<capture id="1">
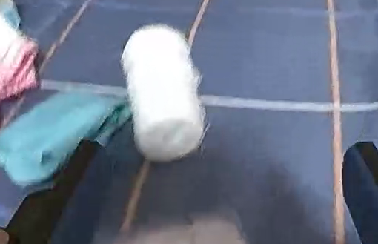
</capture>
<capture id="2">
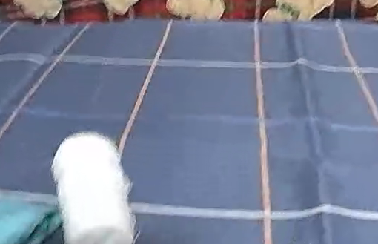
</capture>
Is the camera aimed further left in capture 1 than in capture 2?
yes
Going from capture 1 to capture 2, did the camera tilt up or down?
up
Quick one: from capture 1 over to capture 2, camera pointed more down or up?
up
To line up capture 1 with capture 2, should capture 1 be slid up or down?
down
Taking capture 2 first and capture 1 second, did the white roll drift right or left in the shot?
right
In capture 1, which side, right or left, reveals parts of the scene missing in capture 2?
left
